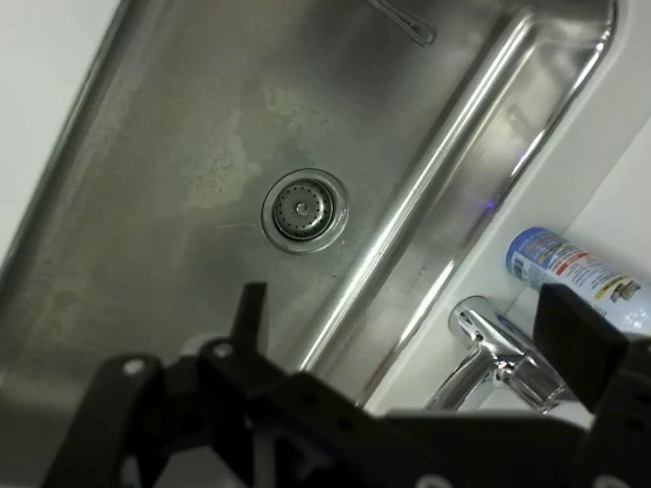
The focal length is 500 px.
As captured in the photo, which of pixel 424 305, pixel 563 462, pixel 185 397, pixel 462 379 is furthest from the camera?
pixel 424 305

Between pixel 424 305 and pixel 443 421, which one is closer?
pixel 443 421

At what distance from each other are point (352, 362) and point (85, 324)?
1.126ft

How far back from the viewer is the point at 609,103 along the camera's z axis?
0.536 m

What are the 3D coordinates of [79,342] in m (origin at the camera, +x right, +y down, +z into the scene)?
(-0.313, 0.125, 0.620)

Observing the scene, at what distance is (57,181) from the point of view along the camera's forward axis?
406 mm

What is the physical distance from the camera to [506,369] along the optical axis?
512 millimetres

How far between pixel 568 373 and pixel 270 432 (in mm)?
92

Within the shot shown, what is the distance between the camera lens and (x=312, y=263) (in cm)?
68.2

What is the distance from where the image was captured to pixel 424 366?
626mm

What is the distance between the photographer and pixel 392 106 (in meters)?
0.629

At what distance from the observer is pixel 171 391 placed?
0.109m

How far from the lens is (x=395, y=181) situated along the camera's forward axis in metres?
0.657

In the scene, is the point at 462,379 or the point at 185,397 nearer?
the point at 185,397

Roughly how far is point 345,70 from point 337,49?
2.6cm

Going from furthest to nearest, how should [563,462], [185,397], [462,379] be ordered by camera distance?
[462,379] → [185,397] → [563,462]

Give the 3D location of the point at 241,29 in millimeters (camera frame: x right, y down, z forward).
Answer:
(-92, -233, 539)

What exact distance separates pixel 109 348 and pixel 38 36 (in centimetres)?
41.9

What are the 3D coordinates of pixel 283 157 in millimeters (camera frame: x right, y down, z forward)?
(-53, -108, 621)

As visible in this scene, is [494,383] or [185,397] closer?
[185,397]

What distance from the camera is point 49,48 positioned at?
343 mm

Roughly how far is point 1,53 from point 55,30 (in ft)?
0.129

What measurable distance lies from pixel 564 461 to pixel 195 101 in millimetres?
539
